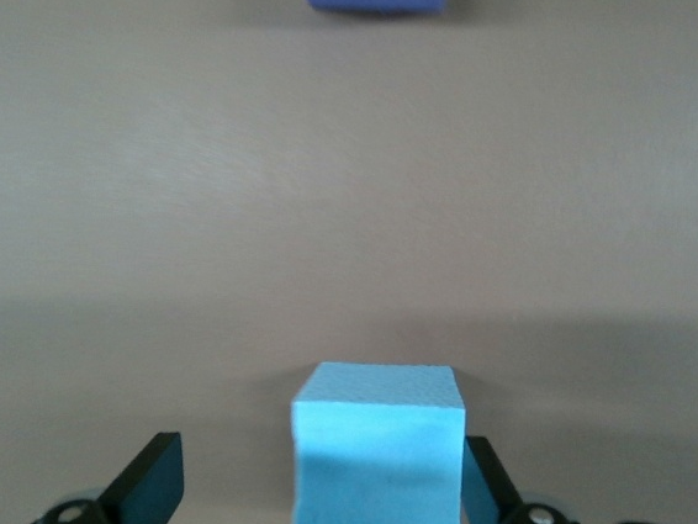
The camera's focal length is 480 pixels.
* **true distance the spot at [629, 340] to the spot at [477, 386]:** 6.9 centimeters.
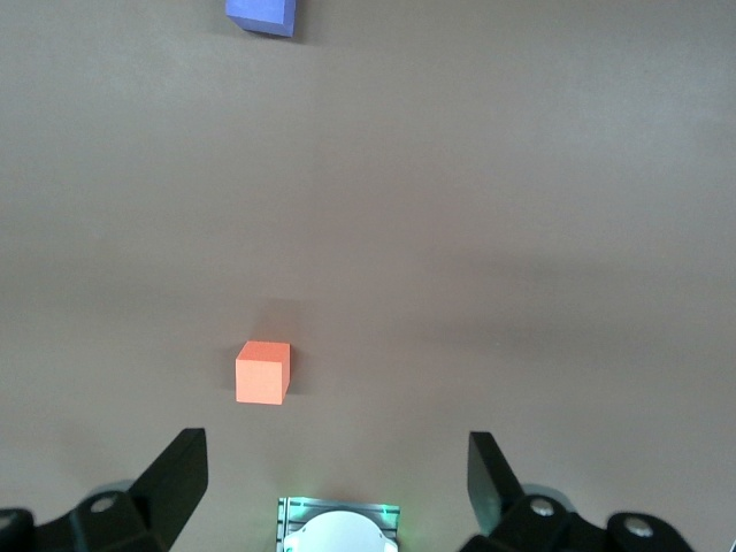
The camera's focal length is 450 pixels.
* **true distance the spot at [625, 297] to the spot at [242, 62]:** 58.4 centimeters.
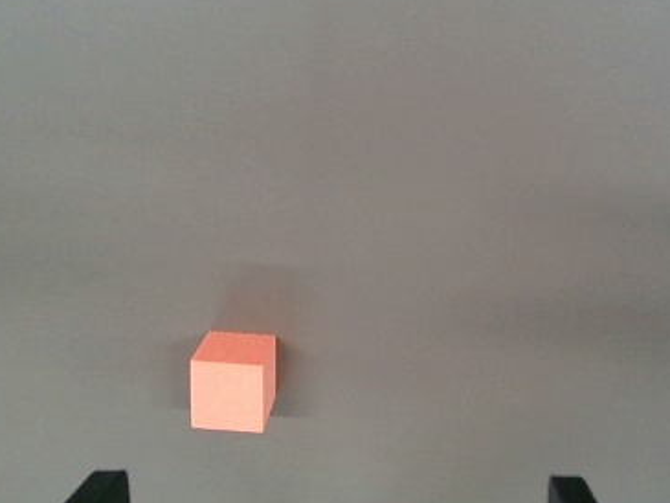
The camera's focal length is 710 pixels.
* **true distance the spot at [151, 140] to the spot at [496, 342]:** 34.1 centimeters.
